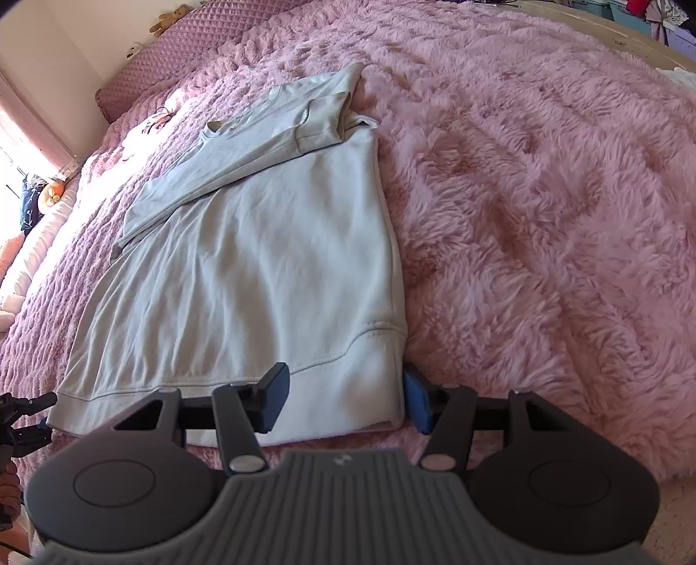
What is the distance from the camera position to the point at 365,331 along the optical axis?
0.569 feet

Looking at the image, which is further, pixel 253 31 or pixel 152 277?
pixel 253 31

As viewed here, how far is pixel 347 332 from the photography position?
19.4 centimetres

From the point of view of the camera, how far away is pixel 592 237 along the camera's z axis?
0.149 m

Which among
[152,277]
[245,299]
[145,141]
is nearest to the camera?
[245,299]

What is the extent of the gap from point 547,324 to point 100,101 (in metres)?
2.960

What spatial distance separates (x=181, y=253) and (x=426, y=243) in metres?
0.285

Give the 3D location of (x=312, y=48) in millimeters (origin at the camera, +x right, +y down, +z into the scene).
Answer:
(-99, -781, 821)

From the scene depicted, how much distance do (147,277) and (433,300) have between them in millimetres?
354

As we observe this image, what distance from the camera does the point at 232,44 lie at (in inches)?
55.14

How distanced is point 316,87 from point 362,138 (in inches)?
11.09

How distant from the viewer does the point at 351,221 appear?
0.238 metres

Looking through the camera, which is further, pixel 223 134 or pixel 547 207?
pixel 223 134

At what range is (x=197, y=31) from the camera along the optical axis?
1461 millimetres

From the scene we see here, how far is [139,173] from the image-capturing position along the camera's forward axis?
2.752 feet

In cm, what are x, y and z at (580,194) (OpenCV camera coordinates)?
(15.2, -6.4, 16.3)

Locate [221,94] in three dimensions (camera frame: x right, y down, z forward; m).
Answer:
(-0.489, -0.793, 1.057)

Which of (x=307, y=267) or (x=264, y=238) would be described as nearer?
(x=307, y=267)

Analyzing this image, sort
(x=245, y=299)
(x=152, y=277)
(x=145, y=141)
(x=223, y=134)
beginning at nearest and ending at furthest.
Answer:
1. (x=245, y=299)
2. (x=152, y=277)
3. (x=223, y=134)
4. (x=145, y=141)

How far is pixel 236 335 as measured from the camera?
0.816ft

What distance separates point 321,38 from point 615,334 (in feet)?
4.173

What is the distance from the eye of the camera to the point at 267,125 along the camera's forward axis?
0.465 meters

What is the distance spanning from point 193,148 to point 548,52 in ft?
2.247
